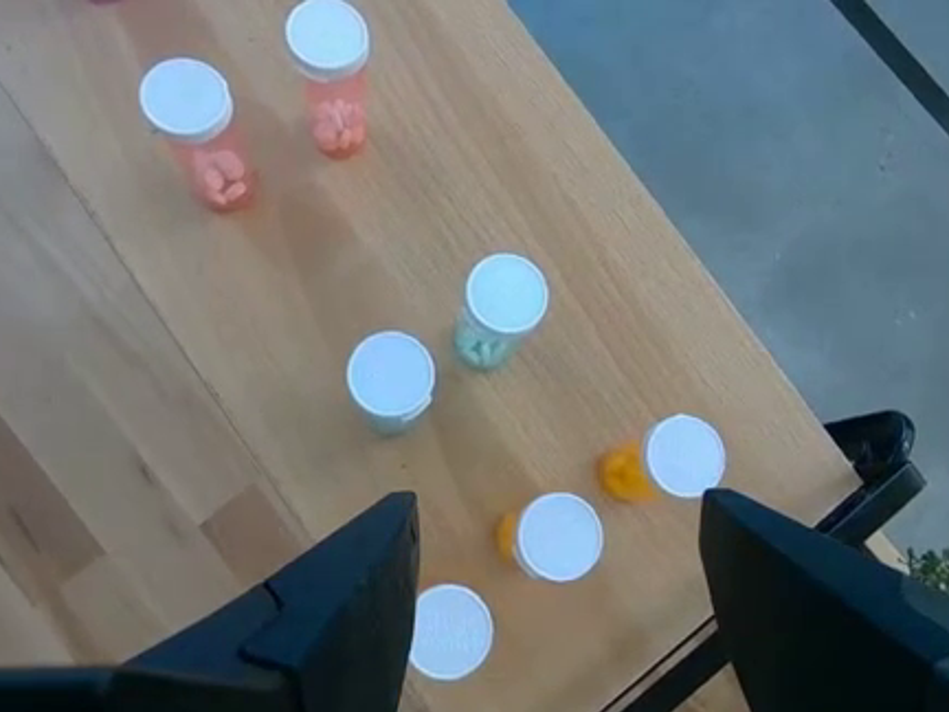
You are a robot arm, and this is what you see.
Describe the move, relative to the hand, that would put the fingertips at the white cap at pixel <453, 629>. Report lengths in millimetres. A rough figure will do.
25 millimeters to the left, 77 millimeters down, 71 millimeters forward
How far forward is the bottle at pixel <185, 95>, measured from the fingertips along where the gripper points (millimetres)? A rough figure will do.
142 millimeters
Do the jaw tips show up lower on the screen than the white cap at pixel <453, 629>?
no
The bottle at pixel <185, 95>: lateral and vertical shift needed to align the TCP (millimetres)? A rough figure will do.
109 millimeters to the left, 66 millimeters up
